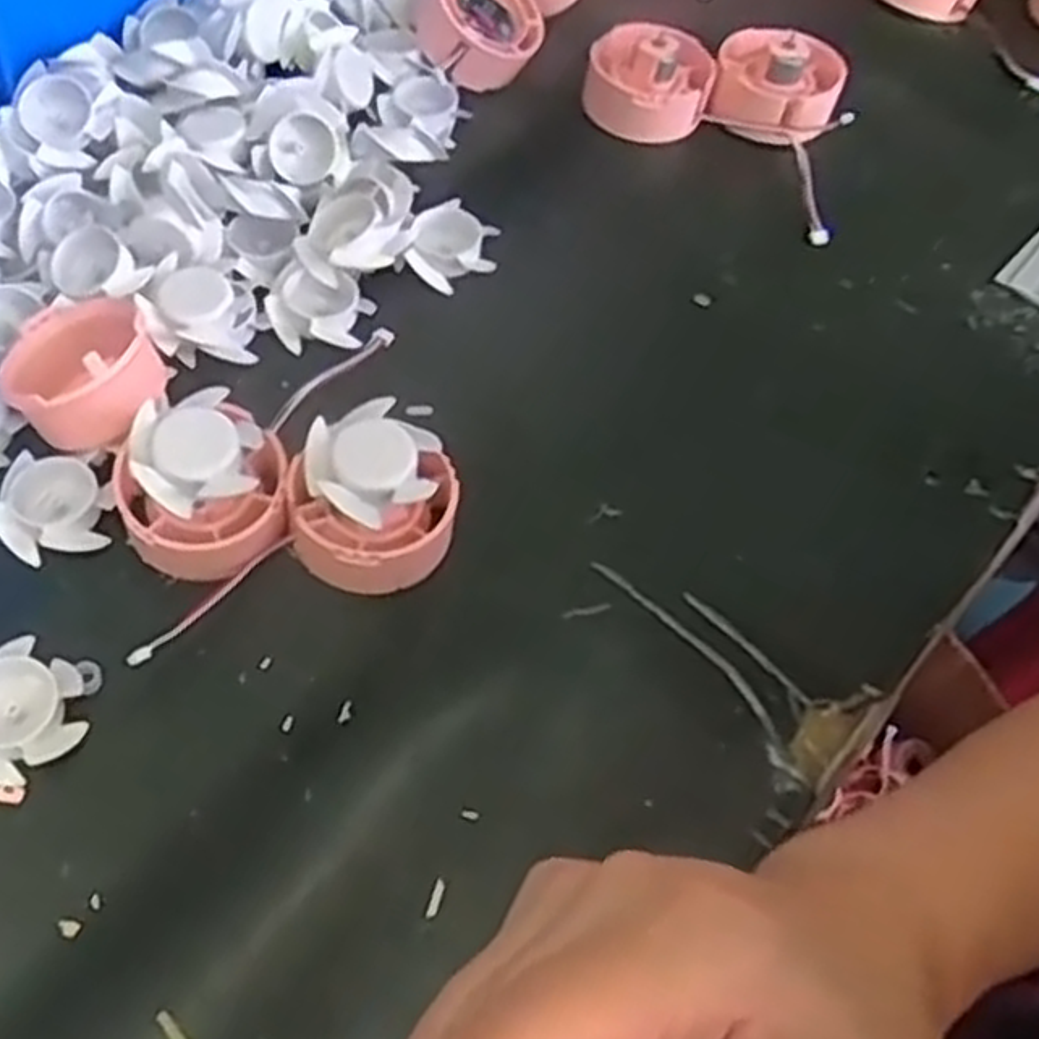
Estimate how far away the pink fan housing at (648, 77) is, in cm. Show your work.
Edges: (582, 82), (713, 82)
Actual size ≈ 5.8 cm
Size in pixels = 713 − 582 = 131 px
Focal length ≈ 1140 px
Depth = focal length × actual size / size in pixels = 1140 × 5.8 / 131 = 50.5 cm
